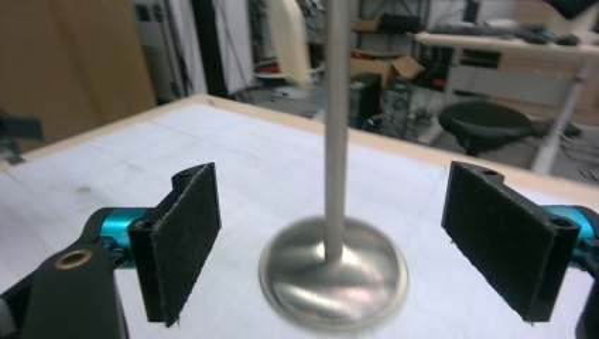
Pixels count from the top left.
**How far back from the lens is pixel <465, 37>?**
It's roughly 1408 millimeters from the lens.

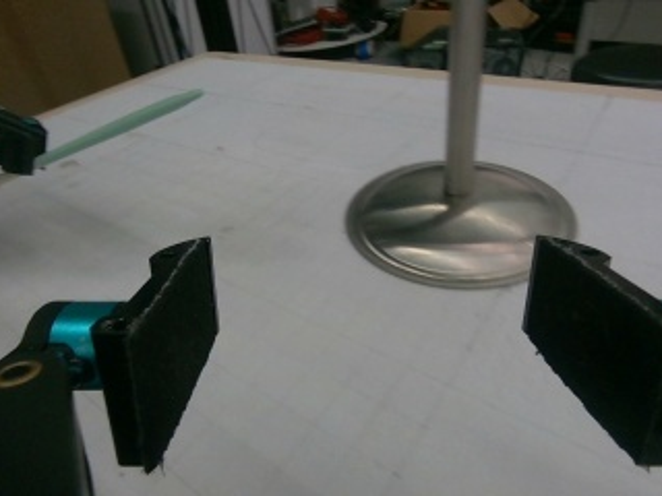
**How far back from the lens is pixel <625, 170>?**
It's roughly 325 millimeters from the lens.

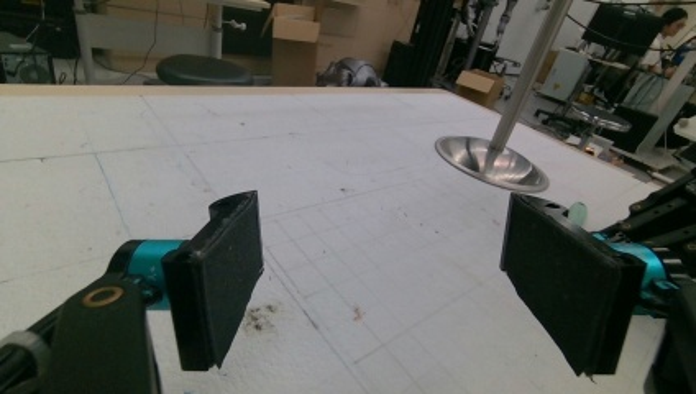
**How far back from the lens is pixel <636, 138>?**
It's roughly 2848 millimeters from the lens.

